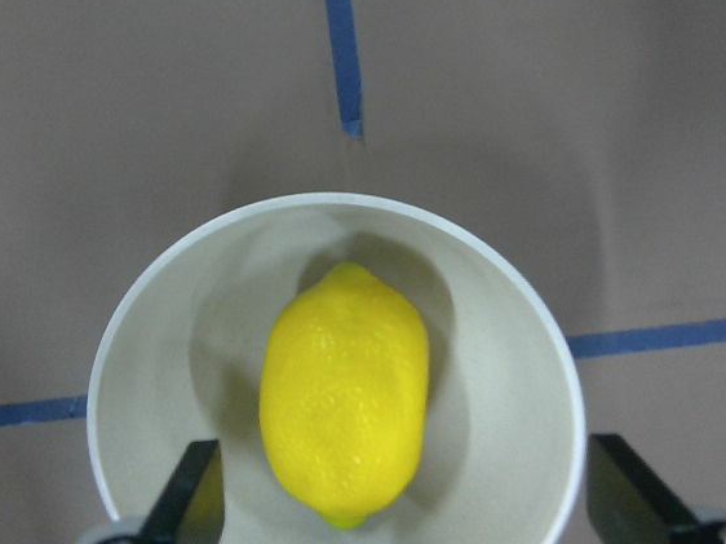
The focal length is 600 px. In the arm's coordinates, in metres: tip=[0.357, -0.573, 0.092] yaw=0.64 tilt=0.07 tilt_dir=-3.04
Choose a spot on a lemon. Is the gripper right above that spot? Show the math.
Lemon: at (344, 408)
Going straight down, the gripper lands at: (399, 405)
Gap right in the image ≈ -0.018 m
Gap up in the image ≈ 0.000 m
Image right, in the arm's axes = (cos(yaw), sin(yaw)) = (cos(0.64), sin(0.64)) = (0.802, 0.597)
Image up, in the arm's axes = (-sin(yaw), cos(yaw)) = (-0.597, 0.802)
Move = gap right × image right + gap up × image up = -0.018 × (0.802, 0.597) + 0.000 × (-0.597, 0.802) = (-0.014, -0.011) m
Target = tip + move = (0.357, -0.573) + (-0.014, -0.011) = (0.343, -0.584) m
Length of the move = √((-0.014)² + (-0.011)²) = 0.018 m
Lined up (within 0.02 m)? 0.018 < 0.02, so yes
